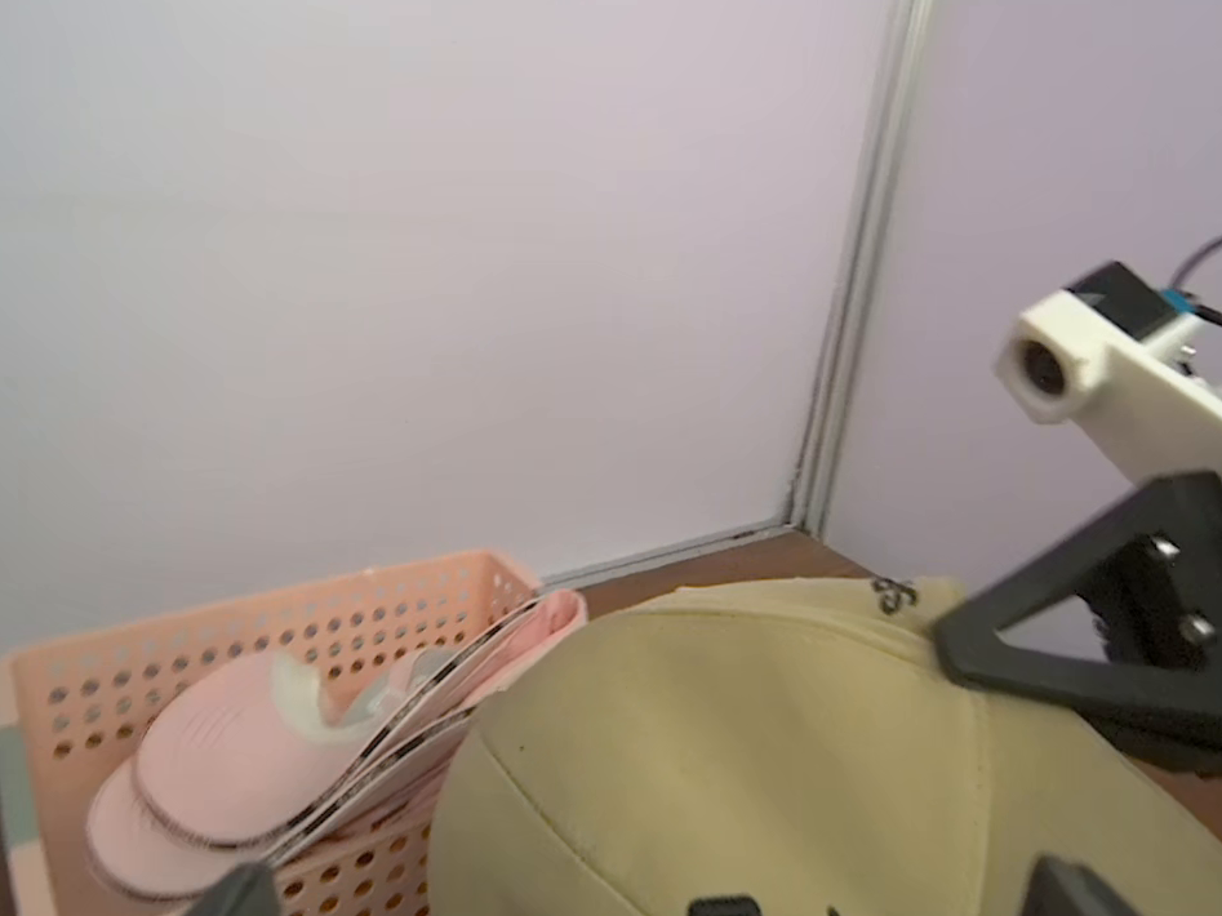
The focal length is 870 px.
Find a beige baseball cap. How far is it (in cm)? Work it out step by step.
Position in the image: (745, 827)
Edge pixels: (432, 839), (1214, 839)
Size in the image = 1214 − 432 = 782 px
Actual size ≈ 19.6 cm
Depth = focal length × actual size ÷ size in the image = 870 × 19.6 ÷ 782 = 21.8 cm
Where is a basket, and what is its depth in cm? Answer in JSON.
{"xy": [83, 688], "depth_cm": 45.5}
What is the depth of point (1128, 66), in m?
0.679
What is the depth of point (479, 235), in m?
0.631
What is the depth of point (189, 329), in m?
0.528
